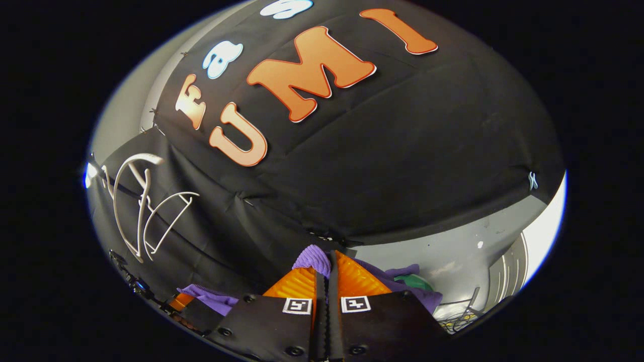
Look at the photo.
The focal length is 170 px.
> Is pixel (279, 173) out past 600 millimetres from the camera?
yes
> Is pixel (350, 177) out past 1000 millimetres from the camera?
no
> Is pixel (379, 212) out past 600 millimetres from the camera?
yes
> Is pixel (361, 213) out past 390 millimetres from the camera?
yes
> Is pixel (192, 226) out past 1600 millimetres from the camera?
no
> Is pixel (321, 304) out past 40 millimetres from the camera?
yes
